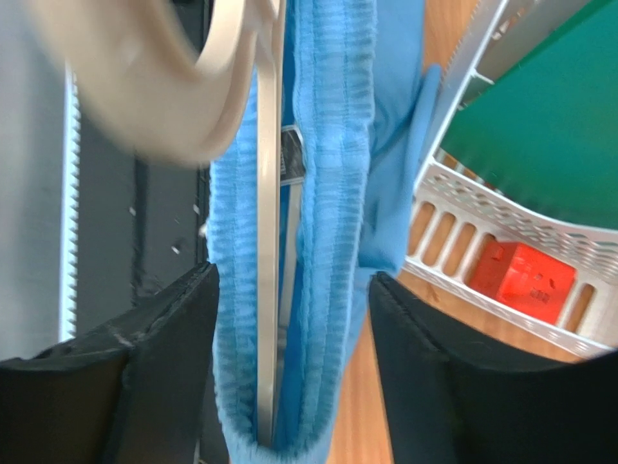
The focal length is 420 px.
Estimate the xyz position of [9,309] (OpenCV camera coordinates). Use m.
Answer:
(-0.288, 0.075, 0.387)

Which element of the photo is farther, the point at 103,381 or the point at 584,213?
the point at 584,213

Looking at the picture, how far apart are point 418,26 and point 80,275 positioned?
0.41 m

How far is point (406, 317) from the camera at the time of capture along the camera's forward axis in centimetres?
9.8

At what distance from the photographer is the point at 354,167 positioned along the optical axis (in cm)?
17.4

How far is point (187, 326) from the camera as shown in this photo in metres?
0.10

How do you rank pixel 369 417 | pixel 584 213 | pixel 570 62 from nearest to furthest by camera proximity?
pixel 570 62
pixel 584 213
pixel 369 417

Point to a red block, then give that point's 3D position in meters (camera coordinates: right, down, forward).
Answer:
(518,276), at (0.183, 0.038, 0.366)

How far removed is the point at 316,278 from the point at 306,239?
1.7cm

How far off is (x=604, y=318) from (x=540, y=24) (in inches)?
11.67

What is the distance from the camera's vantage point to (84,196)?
1.290ft

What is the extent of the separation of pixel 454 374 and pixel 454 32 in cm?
44.8

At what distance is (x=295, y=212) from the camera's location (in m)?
0.17

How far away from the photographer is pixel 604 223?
378 mm

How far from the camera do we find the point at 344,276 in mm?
170

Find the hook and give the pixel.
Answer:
[150,77]

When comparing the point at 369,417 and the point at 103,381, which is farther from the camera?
the point at 369,417

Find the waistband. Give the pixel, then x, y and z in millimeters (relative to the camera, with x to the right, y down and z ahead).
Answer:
[329, 193], at (9, -16, 173)

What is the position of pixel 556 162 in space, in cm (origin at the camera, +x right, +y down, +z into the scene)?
(19.4, -5.5, 32.8)

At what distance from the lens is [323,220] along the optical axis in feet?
0.56
